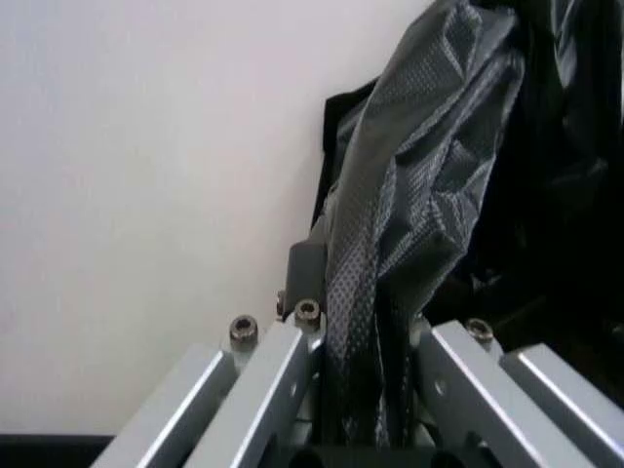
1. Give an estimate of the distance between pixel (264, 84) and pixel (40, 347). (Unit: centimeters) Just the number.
39
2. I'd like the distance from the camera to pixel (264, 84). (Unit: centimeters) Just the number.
39
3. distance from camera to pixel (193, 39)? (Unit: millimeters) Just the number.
361
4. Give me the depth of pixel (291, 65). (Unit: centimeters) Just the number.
39
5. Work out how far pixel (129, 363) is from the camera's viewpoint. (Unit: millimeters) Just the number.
436
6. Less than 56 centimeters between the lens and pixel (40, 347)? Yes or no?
yes
